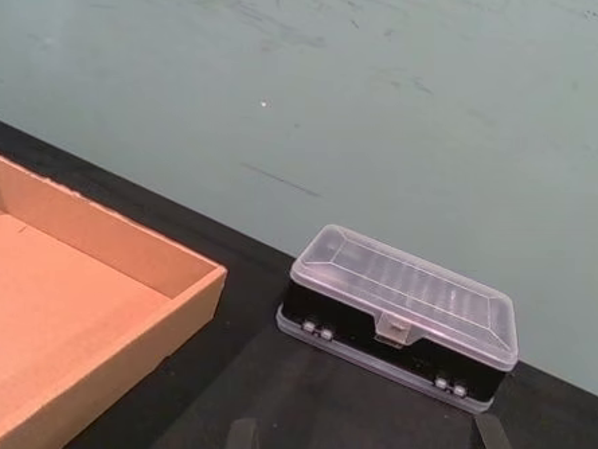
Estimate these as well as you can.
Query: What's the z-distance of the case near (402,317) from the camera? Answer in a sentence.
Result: The case near (402,317) is at a depth of 332 mm.
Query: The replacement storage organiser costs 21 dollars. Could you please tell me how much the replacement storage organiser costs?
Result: 21 dollars
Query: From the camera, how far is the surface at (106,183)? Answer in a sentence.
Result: The distance from the camera to the surface at (106,183) is 468 mm.
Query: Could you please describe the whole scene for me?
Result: An open cardboard box or tray sits at the left on a black surface, and a closed plastic case with a clear lid rests to its right. Behind them is a plain grey-green surface with some scuff marks, and the tips of the gripper show at the bottom edge.
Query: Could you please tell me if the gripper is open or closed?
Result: The gripper appears to be open, with its two fingertips well apart.
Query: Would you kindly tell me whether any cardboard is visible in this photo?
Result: Yes, there is cardboard in view.
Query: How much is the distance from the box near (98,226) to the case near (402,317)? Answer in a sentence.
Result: The Euclidean distance from the box near (98,226) to the case near (402,317) measures 209 mm.
